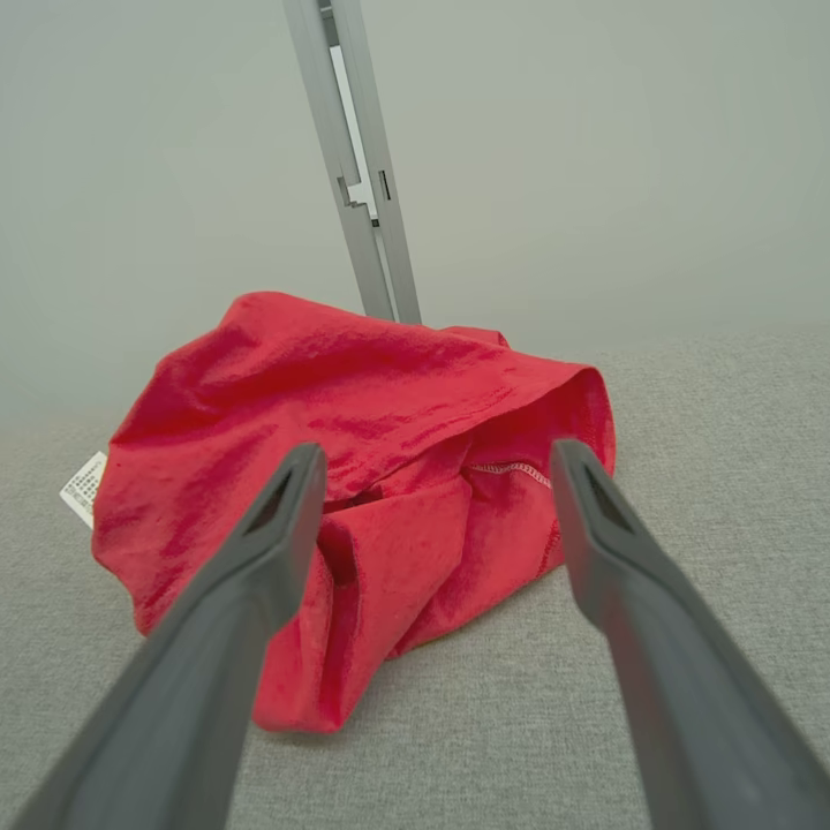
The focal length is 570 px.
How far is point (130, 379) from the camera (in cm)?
90.3
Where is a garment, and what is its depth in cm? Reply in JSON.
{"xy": [435, 410], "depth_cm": 28.2}
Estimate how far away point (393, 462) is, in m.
0.268
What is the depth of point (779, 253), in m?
0.676
